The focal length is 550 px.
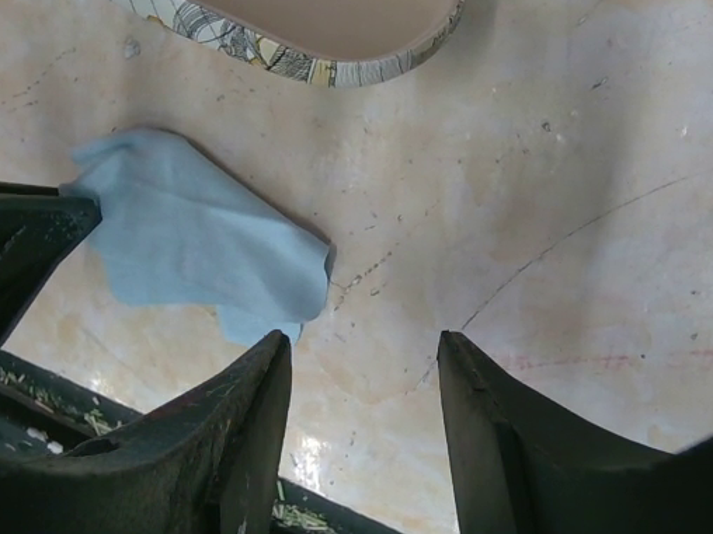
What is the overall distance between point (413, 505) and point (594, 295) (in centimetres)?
10.6

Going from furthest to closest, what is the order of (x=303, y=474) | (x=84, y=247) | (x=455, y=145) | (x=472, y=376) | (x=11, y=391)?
(x=11, y=391) → (x=84, y=247) → (x=303, y=474) → (x=455, y=145) → (x=472, y=376)

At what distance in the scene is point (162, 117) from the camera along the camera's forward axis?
22.0 centimetres

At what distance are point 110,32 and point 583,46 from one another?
0.18 meters

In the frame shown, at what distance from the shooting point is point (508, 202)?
164 mm

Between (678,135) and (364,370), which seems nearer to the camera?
(678,135)

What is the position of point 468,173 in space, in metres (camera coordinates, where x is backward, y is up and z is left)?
(-0.168, 0.029, -0.034)

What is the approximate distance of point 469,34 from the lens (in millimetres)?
159

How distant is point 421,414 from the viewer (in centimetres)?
19.5

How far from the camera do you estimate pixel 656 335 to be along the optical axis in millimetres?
153

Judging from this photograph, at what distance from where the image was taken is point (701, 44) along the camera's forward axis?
0.13 metres

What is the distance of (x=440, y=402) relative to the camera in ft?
0.62

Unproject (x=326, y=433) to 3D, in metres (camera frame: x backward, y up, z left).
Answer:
(-0.217, -0.066, 0.012)

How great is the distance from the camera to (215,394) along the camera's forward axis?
0.322 feet

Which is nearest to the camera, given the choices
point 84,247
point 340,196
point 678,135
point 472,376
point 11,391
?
point 472,376

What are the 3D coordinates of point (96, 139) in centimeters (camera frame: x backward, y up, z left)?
(-24.0, 5.5, 11.2)

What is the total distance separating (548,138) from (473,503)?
0.340 ft

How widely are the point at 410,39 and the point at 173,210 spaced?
13.5cm

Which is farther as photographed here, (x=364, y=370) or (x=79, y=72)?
(x=79, y=72)

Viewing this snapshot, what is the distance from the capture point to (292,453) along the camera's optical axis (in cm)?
22.7

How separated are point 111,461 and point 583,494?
0.168 ft

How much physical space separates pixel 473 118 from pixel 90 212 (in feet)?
0.55
